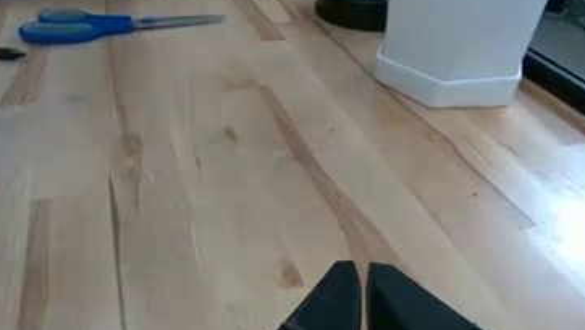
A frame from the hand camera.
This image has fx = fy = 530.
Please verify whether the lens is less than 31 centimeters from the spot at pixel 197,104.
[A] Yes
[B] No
B
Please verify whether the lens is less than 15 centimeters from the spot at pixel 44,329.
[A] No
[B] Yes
A
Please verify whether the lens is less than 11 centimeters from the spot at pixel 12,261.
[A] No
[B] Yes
A
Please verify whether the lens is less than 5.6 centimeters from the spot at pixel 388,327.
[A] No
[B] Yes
A
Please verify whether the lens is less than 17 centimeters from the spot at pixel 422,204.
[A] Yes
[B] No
B
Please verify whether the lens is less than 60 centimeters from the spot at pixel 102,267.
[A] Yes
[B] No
A
